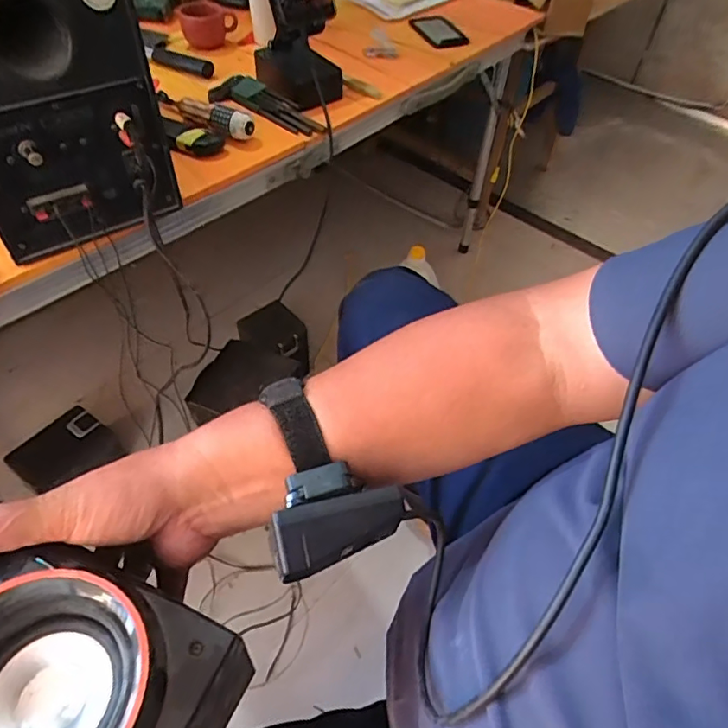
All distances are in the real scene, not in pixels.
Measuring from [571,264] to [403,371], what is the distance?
3.981 ft

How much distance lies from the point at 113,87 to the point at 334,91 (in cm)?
33.8

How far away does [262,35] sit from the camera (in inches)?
31.69

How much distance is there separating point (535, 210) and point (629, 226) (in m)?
0.287

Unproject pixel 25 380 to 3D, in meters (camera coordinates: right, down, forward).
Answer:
(-0.643, 0.032, 1.002)

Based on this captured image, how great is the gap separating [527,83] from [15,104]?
93.2 centimetres

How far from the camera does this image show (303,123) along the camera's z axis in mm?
675

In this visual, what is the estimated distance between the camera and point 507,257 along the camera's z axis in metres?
1.351

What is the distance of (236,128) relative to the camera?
62.8 cm

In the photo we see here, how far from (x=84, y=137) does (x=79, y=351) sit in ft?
2.236

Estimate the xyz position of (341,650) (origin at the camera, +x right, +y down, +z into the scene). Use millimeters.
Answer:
(-33, 412, 758)

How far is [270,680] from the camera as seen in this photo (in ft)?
2.379

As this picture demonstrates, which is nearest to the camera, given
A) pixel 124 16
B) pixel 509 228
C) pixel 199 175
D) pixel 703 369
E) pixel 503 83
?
pixel 703 369

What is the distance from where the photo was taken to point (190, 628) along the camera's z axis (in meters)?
0.259

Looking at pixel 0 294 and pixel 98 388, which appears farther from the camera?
pixel 98 388

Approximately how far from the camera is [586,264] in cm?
136.0

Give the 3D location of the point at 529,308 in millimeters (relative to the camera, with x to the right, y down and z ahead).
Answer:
(91, -31, 289)

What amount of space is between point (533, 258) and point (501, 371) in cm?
115.7

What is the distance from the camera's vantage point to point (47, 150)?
438mm

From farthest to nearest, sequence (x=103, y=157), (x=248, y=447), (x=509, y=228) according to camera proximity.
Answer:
(x=509, y=228) > (x=103, y=157) > (x=248, y=447)

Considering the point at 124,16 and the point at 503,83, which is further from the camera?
the point at 503,83

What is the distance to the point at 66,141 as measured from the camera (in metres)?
0.442
